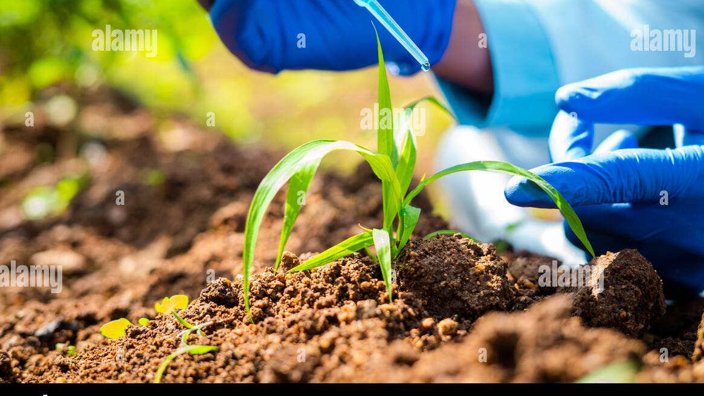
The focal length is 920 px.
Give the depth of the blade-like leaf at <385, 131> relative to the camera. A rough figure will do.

around 39 centimeters

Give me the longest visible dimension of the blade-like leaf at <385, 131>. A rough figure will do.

around 9 centimeters

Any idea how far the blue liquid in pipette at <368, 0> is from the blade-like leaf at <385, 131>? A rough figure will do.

around 7 centimeters

